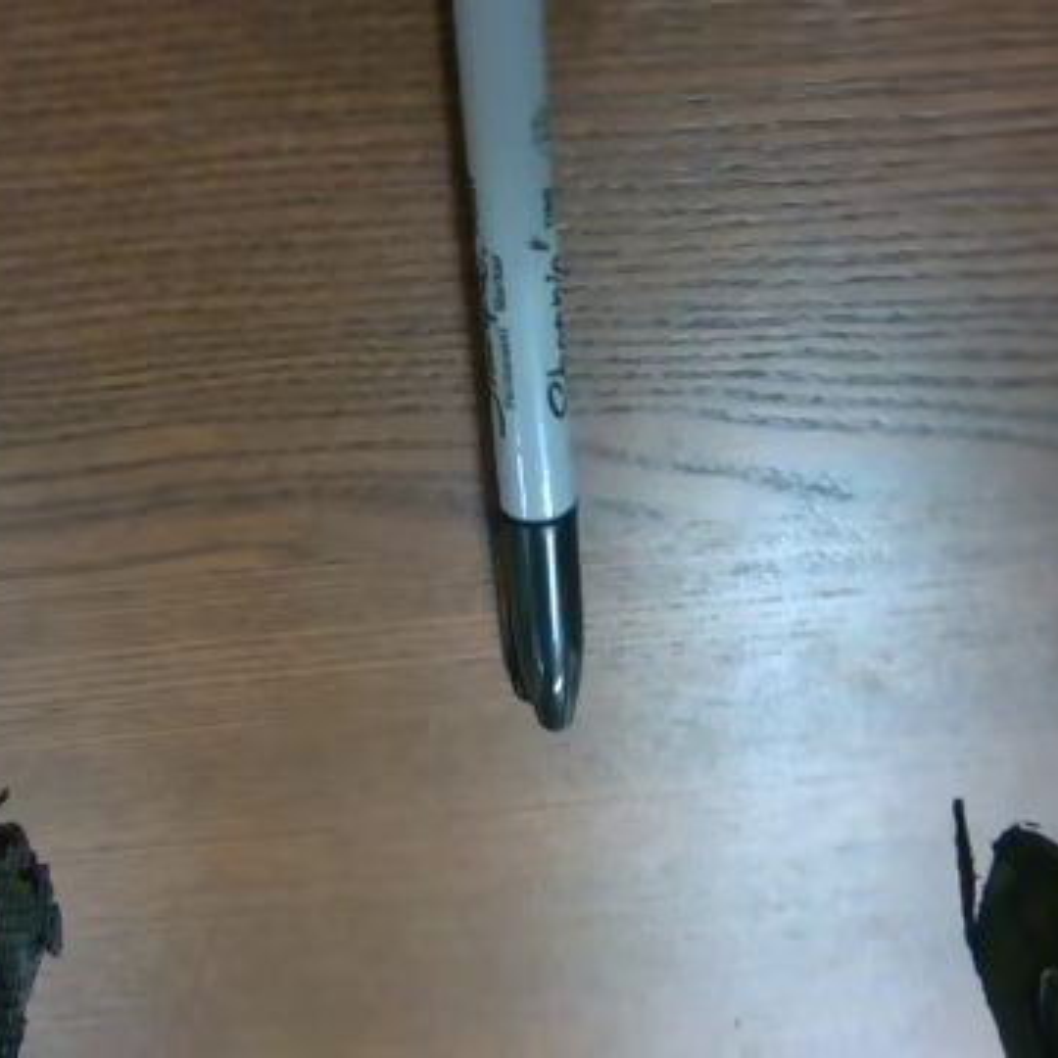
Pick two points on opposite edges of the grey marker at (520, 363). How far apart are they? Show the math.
Physical size ≈ 1.1 cm
Endpoints: (489, 365), (562, 361)
Size in the image = √((562 - 489)² + (365 - 361)²) = 73 px
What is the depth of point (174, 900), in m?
0.219
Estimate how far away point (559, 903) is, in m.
0.231
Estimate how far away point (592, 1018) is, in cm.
26.2
